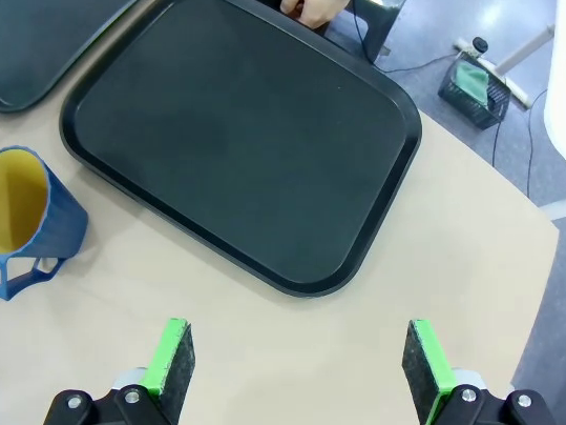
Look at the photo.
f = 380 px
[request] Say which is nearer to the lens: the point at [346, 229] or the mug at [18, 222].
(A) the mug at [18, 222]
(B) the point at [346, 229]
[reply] A
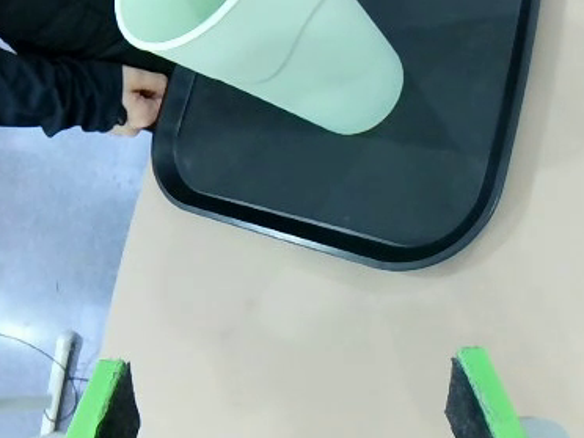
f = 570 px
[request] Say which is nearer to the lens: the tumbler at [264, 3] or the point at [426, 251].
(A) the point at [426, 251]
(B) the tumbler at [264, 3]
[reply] B
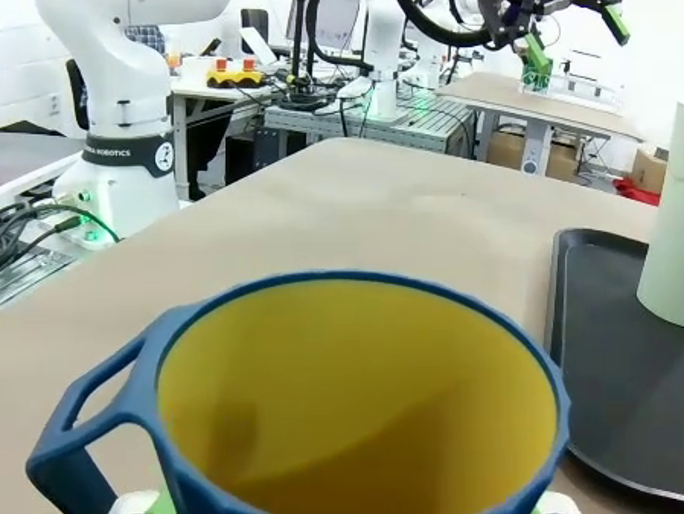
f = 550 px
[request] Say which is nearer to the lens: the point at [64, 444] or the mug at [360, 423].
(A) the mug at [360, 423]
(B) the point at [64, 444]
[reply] B
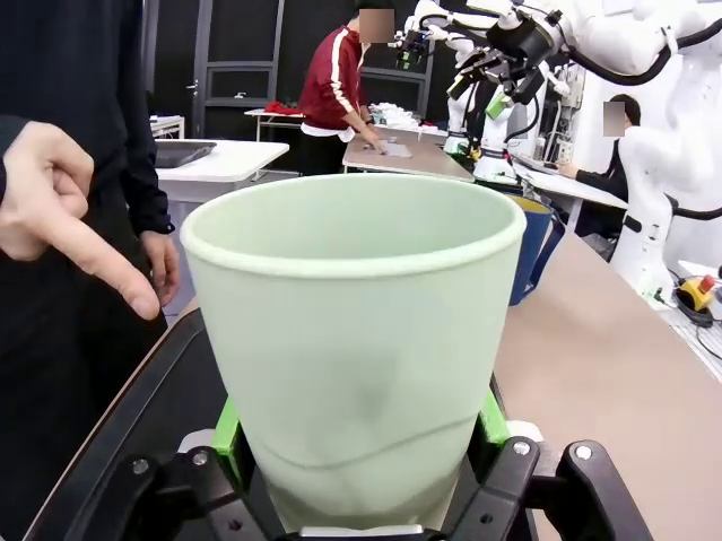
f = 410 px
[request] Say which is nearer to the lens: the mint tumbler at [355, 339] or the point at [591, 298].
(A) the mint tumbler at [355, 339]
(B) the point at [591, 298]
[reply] A
